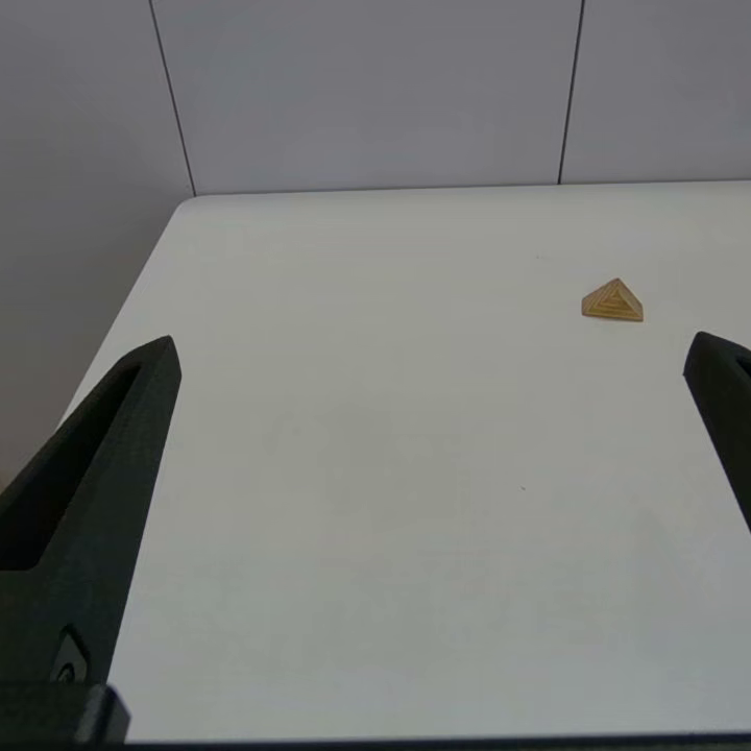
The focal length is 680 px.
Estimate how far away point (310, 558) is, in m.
0.38
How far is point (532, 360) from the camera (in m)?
0.51
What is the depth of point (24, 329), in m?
0.87
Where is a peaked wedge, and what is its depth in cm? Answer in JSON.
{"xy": [613, 303], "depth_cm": 53.8}
